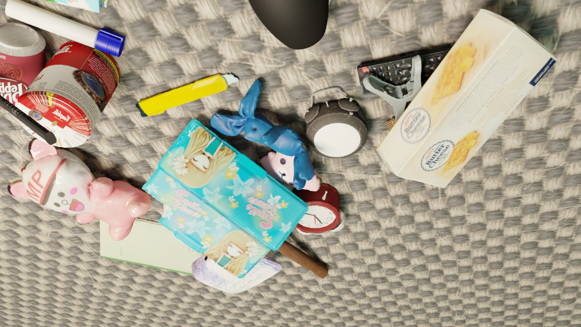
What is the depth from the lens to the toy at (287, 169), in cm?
66.8
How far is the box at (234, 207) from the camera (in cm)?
65.2
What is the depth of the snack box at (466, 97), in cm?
51.2
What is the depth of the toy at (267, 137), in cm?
59.5
